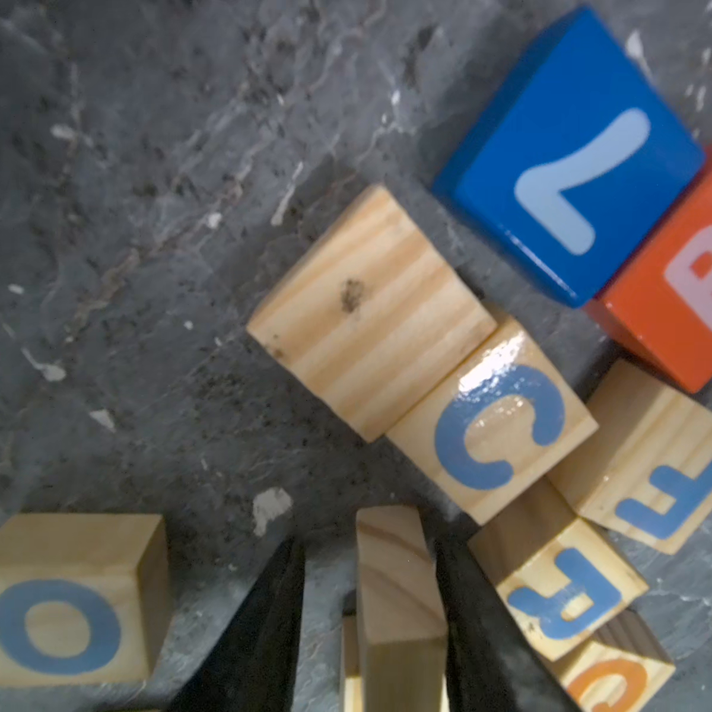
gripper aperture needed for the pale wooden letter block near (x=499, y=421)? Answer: ~3.0 centimeters
